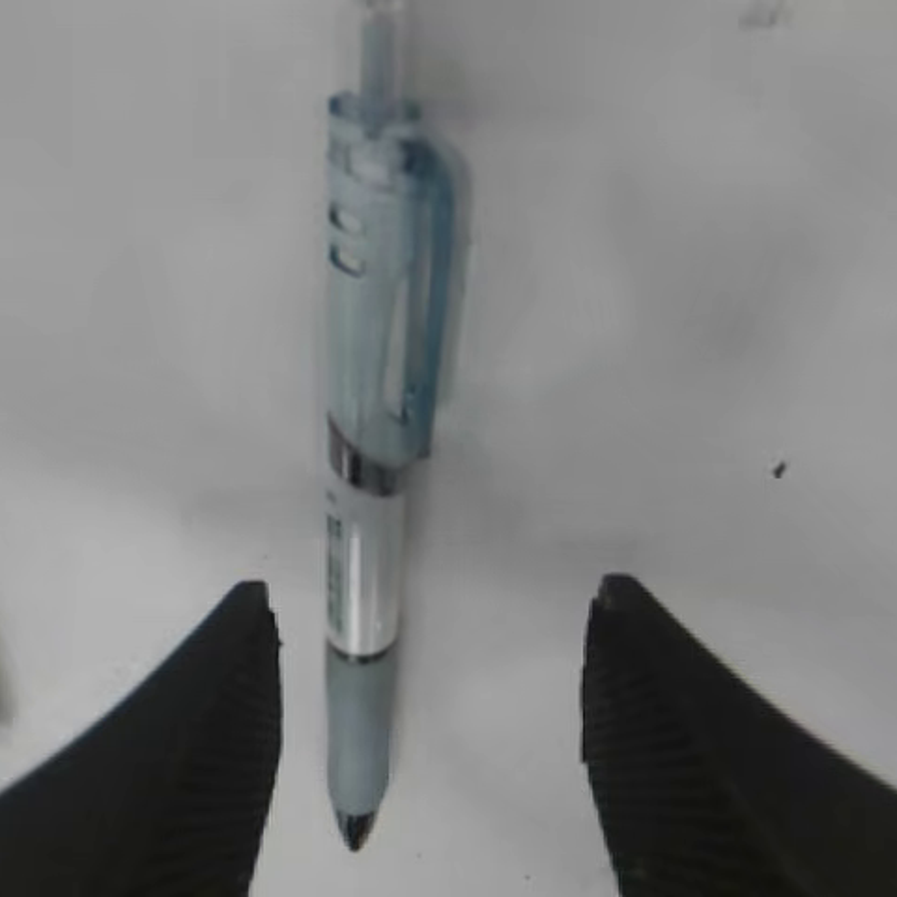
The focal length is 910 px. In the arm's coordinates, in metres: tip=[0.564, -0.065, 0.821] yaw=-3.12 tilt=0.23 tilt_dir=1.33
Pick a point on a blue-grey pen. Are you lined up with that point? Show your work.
Blue-grey pen: pixel (387, 176)
Spot straight below the gripper: (432, 488)
Offset right in the image: about -0.006 m
Offset up in the image: about 0.050 m
Image right, in the arm's axes = (cos(yaw), sin(yaw)) = (cos(-3.12), sin(-3.12)) = (-1.000, -0.022)
Image up, in the arm's axes = (-sin(yaw), cos(yaw)) = (0.022, -1.000)
Move = offset right * image right + offset up * image up = -0.006 * (-1.000, -0.022) + 0.050 * (0.022, -1.000) = (0.007, -0.050) m
New position = tip + move = (0.564, -0.065) + (0.007, -0.050) = (0.571, -0.115) m
Distance to move = sqrt(0.007^2 + (-0.050)^2) = 0.050 m
Lined up (within 0.02 m)? 0.050 >= 0.02, so no
